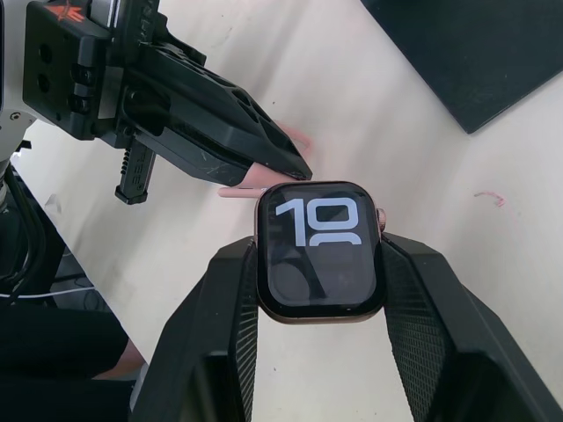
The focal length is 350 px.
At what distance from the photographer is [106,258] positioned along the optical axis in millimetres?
299

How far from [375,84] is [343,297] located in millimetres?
133

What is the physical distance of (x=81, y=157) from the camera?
36.6 centimetres

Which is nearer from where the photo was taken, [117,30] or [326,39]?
[117,30]

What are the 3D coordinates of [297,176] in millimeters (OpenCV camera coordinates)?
(7, -14, 145)

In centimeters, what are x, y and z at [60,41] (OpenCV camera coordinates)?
(-7.4, -5.7, 11.6)

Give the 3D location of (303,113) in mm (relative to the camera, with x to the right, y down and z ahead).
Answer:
(14, -57, 206)

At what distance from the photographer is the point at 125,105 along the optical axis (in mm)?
131

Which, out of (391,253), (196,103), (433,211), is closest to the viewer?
(391,253)

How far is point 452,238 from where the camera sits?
145mm

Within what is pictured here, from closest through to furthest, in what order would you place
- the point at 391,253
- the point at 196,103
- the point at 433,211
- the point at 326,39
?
the point at 391,253
the point at 196,103
the point at 433,211
the point at 326,39

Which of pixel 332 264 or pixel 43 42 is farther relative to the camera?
pixel 43 42

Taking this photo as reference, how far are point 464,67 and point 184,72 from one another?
4.78 inches

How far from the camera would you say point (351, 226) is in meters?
0.097

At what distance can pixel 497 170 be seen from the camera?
0.141 m

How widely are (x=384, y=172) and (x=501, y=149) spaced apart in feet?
0.163

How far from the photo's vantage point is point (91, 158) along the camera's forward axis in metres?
0.354

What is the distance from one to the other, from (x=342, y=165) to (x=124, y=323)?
20.6 centimetres

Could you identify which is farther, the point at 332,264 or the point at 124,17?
the point at 124,17

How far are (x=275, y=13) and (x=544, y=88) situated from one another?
0.563 feet

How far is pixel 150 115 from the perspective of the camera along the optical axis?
5.09 inches

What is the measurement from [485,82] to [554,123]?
0.032 metres

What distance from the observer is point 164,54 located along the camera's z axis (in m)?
0.124
